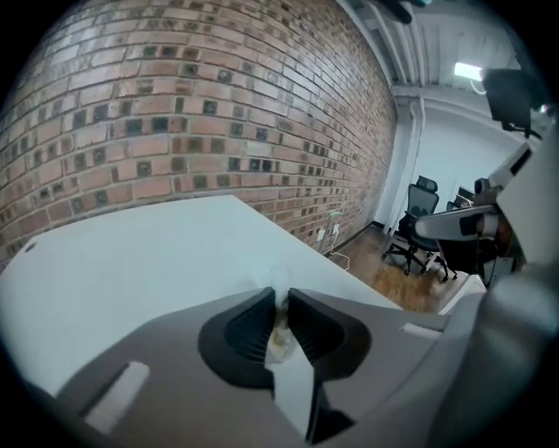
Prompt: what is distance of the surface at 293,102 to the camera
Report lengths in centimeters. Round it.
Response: 44 cm or so.

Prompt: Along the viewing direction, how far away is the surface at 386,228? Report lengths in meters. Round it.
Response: Its depth is about 2.10 m.

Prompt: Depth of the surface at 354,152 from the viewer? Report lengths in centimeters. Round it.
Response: 91 cm or so.

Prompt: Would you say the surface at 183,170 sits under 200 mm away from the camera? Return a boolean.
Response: False

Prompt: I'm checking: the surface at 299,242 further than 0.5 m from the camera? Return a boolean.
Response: False

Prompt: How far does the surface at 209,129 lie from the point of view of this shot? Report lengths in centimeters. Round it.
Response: 33 cm.

